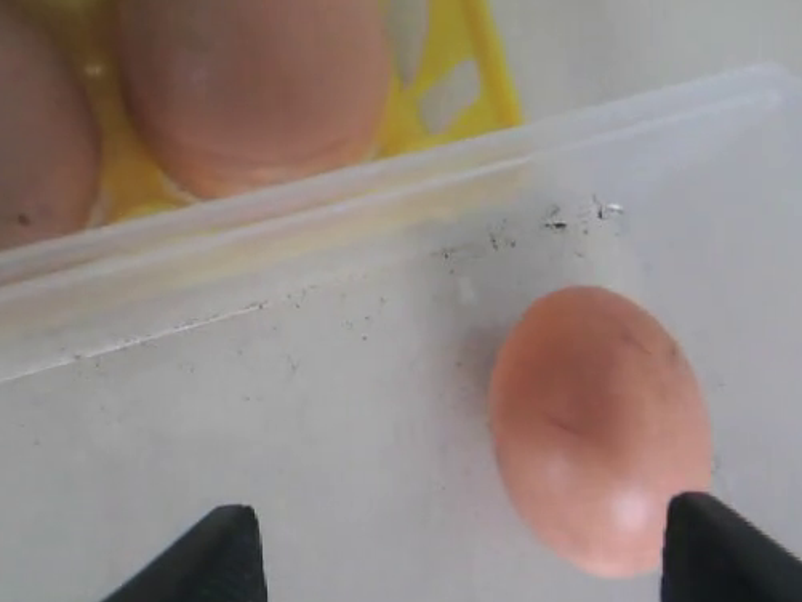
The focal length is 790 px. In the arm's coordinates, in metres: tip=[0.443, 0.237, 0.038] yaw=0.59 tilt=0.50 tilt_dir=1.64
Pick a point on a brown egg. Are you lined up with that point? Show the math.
Brown egg: at (599, 417)
Going straight down, the gripper lands at: (388, 507)
Error right in the picture ≈ 0.031 m
Error up in the picture ≈ 0.021 m
Picture right, in the arm's axes = (cos(yaw), sin(yaw)) = (cos(0.59), sin(0.59)) = (0.831, 0.556)
Picture up, in the arm's axes = (-sin(yaw), cos(yaw)) = (-0.556, 0.831)
Move = error right · picture right + error up · picture up = 0.031 · (0.831, 0.556) + 0.021 · (-0.556, 0.831) = (0.014, 0.035) m
Target = tip + move = (0.443, 0.237) + (0.014, 0.035) = (0.457, 0.272) m
Distance to move = √(0.014² + 0.035²) = 0.038 m
Lined up (within 0.02 m)? 0.038 ≥ 0.02, so no
